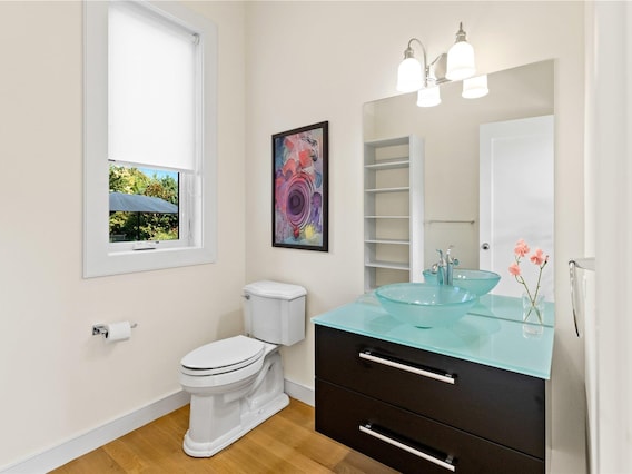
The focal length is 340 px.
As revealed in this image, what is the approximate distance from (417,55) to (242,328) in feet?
7.13

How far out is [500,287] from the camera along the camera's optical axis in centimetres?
148

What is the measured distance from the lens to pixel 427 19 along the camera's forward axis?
5.37ft

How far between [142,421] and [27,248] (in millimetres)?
1158

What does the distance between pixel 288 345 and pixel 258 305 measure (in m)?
0.32

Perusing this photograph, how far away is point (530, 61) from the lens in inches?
53.8

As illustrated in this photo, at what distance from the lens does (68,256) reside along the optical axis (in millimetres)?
1763

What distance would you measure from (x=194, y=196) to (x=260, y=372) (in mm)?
1256

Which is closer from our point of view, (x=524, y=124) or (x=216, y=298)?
(x=524, y=124)

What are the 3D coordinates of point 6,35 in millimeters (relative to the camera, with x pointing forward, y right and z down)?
(1561, -1386, -905)

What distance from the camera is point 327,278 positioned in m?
2.10

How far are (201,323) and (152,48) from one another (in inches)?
70.6

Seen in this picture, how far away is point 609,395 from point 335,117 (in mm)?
1932

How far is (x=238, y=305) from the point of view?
2.57m

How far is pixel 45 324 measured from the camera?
5.55ft

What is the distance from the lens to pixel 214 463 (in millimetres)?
1708

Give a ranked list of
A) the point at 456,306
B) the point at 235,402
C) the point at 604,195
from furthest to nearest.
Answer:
the point at 235,402 > the point at 456,306 > the point at 604,195

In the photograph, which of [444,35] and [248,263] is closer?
[444,35]

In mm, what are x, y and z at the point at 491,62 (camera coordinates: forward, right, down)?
(1464, 779, -773)

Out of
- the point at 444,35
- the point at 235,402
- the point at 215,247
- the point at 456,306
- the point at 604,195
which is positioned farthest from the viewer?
the point at 215,247

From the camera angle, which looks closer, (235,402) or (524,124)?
(524,124)

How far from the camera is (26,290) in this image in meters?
1.63

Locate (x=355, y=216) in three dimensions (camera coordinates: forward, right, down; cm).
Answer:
(195, 23, -12)
